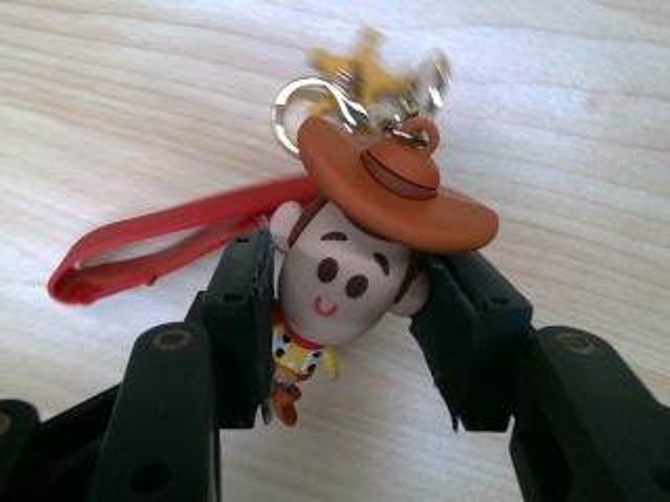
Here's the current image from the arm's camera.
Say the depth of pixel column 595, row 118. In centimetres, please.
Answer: 14.4 centimetres
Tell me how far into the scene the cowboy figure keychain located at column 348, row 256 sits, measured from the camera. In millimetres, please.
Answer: 88 millimetres
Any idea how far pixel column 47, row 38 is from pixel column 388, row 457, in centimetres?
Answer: 17.1 centimetres
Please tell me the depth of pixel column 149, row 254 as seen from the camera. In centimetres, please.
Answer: 14.1 centimetres
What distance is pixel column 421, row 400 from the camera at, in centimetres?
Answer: 14.9 centimetres
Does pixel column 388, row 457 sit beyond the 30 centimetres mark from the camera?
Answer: No
